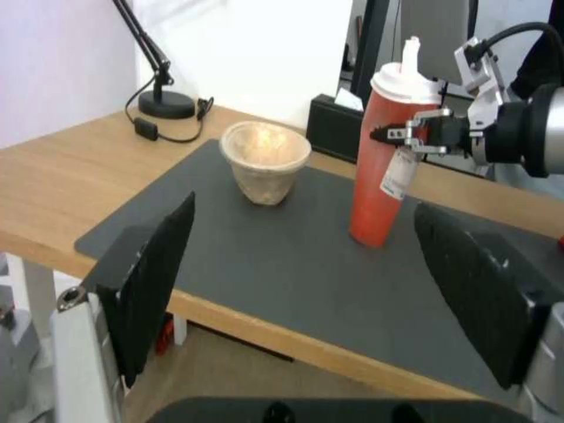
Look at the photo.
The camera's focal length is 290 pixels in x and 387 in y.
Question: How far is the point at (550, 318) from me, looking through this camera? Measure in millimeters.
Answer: 73 mm

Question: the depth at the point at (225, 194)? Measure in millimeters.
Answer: 481 mm

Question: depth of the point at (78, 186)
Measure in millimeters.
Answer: 427 mm

